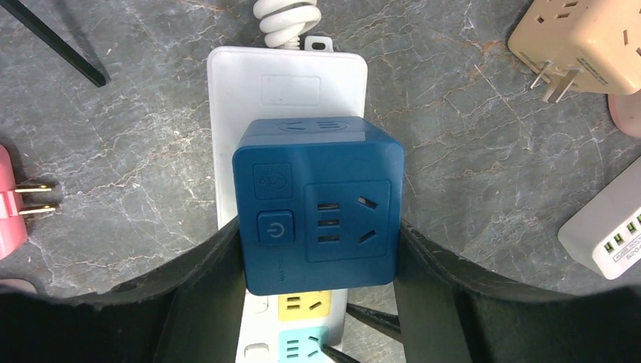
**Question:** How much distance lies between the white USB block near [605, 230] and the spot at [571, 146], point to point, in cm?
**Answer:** 7.0 cm.

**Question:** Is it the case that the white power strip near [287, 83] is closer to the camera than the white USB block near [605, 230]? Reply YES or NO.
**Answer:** YES.

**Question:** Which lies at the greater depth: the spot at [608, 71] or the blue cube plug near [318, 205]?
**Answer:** The spot at [608, 71].

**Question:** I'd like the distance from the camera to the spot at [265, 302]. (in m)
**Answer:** 0.199 m.

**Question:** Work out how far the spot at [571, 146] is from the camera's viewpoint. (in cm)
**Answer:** 24.6 cm.

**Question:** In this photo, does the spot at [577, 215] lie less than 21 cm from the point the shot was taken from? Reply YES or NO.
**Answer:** NO.

